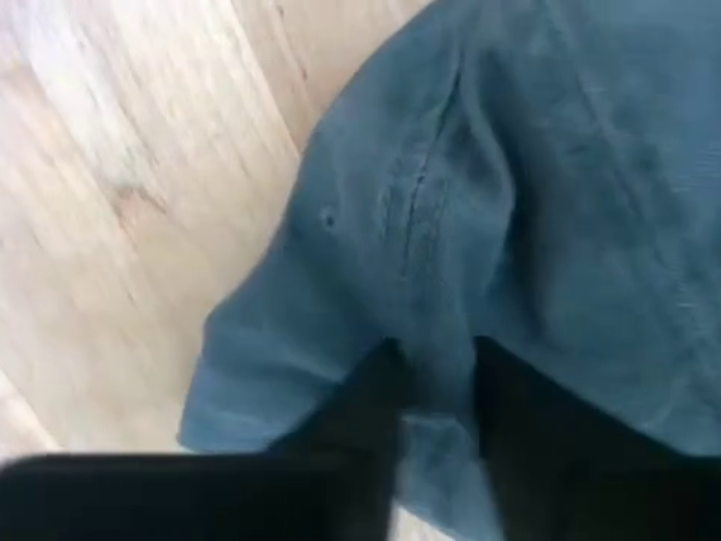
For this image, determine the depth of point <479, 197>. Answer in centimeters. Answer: 10.2
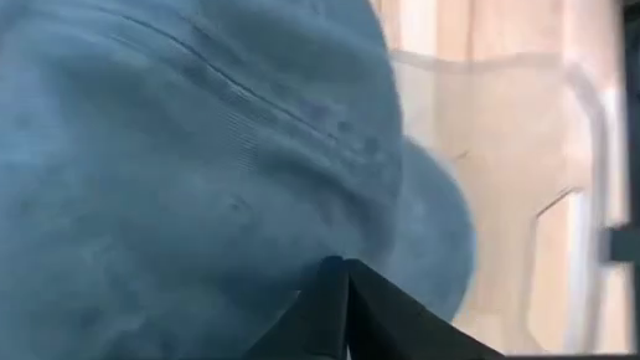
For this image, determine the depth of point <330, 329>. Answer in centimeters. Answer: 6.5
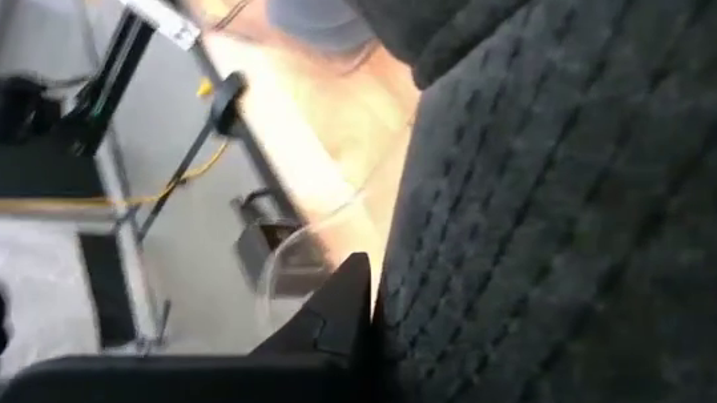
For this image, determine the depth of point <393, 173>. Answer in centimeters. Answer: 27.0
